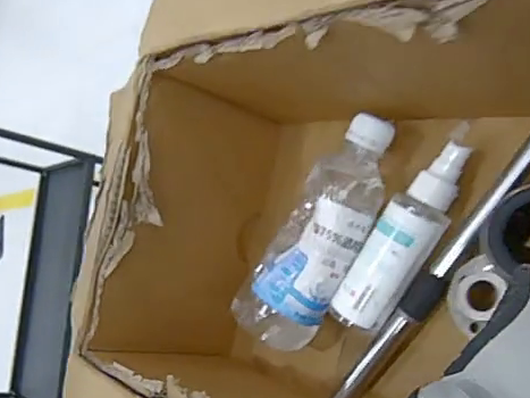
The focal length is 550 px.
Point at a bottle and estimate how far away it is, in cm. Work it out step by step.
Pixel: (280, 306)
Edge pixels: (260, 340), (390, 124)
Apparent size = sqrt((390 - 260)^2 + (340 - 124)^2) = 252 px
Actual size ≈ 18.6 cm
Distance from the camera = focal length * actual size / apparent size = 550 * 18.6 / 252 = 40.6 cm
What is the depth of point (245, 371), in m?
0.461
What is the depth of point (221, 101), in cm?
45.1
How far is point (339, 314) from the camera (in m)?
0.383
